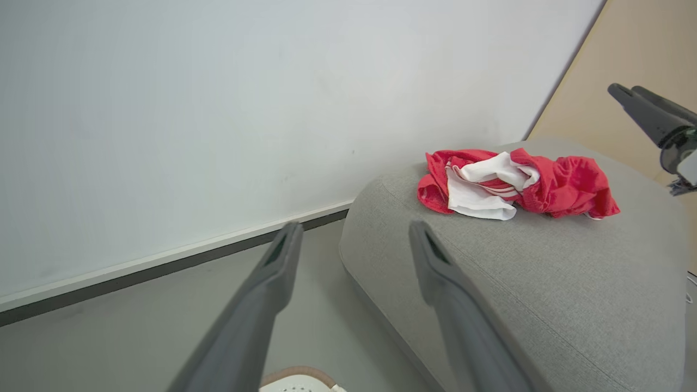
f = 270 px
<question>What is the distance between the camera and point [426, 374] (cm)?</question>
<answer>50.9</answer>
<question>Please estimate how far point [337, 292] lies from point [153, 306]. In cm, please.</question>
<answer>42.0</answer>
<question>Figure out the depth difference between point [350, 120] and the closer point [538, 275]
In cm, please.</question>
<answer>32.8</answer>
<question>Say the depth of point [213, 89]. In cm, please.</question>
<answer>47.0</answer>
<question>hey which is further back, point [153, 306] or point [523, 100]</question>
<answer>point [523, 100]</answer>
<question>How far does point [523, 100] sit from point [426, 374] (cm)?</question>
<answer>129.9</answer>
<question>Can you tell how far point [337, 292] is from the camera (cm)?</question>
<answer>69.7</answer>
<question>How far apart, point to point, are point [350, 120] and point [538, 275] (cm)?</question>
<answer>53.6</answer>
